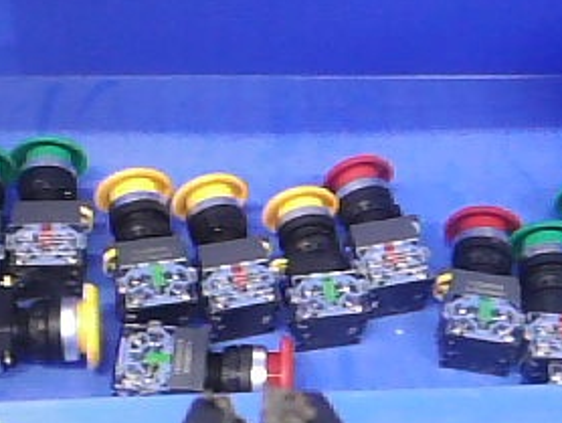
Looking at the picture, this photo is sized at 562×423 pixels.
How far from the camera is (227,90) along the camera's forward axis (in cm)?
57.3

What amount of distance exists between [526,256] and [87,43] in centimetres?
26.2

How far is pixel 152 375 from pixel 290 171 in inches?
6.44

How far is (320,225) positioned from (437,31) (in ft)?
0.515

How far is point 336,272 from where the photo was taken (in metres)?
0.461

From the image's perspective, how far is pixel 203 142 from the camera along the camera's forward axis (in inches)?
21.49

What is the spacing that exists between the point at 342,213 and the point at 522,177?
11.7 cm

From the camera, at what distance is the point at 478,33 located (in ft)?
1.877

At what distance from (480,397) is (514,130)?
0.323 meters

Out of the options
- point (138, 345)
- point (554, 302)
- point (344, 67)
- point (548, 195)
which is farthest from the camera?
point (344, 67)

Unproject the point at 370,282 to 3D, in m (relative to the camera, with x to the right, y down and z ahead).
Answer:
(0.042, 0.033, 0.463)

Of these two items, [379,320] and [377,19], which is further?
[377,19]

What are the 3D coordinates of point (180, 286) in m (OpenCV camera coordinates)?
(-0.045, 0.033, 0.439)

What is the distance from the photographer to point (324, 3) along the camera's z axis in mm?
545

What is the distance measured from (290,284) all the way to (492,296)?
3.66 inches

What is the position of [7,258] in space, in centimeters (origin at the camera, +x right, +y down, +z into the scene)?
(-12.6, 2.1, 45.2)

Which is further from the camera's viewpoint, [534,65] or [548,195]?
[534,65]

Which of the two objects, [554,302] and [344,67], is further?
[344,67]

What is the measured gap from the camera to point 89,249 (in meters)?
0.489

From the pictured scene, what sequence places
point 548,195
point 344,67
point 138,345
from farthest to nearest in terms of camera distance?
point 344,67 > point 548,195 > point 138,345

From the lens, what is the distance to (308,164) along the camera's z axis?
1.782 feet

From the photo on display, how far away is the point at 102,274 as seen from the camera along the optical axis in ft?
1.574

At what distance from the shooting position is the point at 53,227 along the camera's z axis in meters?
0.459
